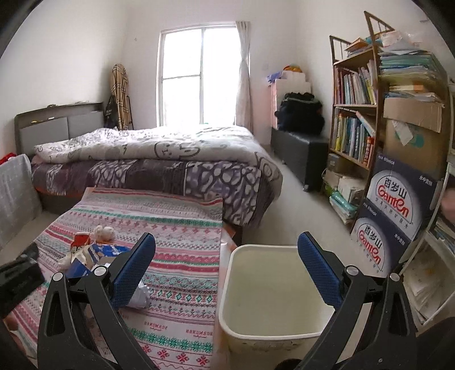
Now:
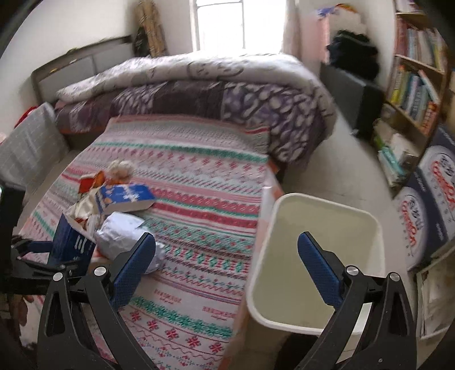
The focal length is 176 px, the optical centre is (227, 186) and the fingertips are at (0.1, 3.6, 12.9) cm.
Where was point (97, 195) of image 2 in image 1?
[90, 249]
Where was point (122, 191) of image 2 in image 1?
[111, 249]
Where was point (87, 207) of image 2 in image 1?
[81, 259]
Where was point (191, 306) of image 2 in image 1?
[176, 331]
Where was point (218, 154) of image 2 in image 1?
[183, 223]
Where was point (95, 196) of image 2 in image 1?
[87, 251]
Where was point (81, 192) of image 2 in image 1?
[77, 245]
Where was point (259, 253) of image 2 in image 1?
[223, 288]
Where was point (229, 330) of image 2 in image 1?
[210, 344]
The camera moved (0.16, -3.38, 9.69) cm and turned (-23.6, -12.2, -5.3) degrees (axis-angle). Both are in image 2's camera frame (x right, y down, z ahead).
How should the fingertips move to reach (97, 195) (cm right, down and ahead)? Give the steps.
Match in image 1: (90, 249)
Lens distortion: too large to triangulate
Depth: about 23.8 cm
Right of the camera: about -22.0 cm
Down from the camera: about 1.5 cm
From the fingertips = (right, down, depth) - fingertips = (-22.0, 1.5, 23.8) - (0.1, 3.6, 12.9) = (-22.1, -2.1, 10.9) cm
If I closed now, would that point be between the fingertips? no
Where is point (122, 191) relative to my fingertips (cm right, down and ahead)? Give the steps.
Match in image 1: (111, 249)
Lens distortion: too large to triangulate
Depth: about 26.7 cm
Right of the camera: about -18.2 cm
Down from the camera: about 0.9 cm
From the fingertips = (right, down, depth) - fingertips = (-18.2, 0.9, 26.7) - (0.1, 3.6, 12.9) = (-18.3, -2.7, 13.8) cm
If I closed now, would that point be between the fingertips? no
